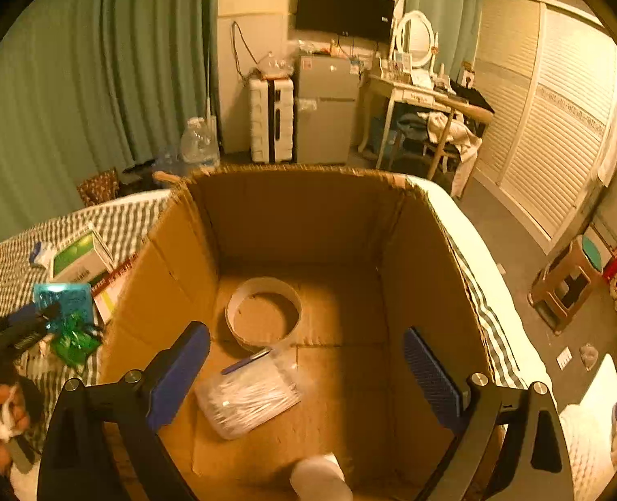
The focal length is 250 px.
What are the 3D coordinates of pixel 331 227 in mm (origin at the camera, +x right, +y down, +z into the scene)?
(25, -24, 262)

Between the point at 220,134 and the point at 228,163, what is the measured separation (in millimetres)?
276

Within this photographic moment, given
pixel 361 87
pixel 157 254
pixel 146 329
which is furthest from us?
pixel 361 87

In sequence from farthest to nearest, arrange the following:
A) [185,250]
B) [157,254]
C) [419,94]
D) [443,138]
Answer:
[419,94] → [443,138] → [185,250] → [157,254]

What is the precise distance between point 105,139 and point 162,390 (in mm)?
2074

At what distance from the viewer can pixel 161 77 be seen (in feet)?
4.136

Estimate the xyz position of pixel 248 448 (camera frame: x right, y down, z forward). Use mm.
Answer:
(-55, 182, 171)

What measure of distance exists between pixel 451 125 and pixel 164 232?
1.490m

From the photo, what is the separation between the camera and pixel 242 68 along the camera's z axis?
4.521ft

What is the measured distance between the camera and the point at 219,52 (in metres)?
1.250

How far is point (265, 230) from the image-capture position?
26.3 centimetres

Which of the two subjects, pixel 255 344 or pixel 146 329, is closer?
pixel 146 329

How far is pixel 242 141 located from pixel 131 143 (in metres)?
0.952

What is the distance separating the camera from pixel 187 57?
48.20 inches

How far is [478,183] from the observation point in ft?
5.841

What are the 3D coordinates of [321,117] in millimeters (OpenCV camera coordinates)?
(83, -841, 1421)

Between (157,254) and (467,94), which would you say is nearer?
(157,254)

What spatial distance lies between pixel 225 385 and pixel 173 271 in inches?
4.30

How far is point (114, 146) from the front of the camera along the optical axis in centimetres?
138.6

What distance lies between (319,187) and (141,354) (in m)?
0.199

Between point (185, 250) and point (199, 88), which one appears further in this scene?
point (199, 88)

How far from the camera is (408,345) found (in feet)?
0.327

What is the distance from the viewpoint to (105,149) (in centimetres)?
129.1
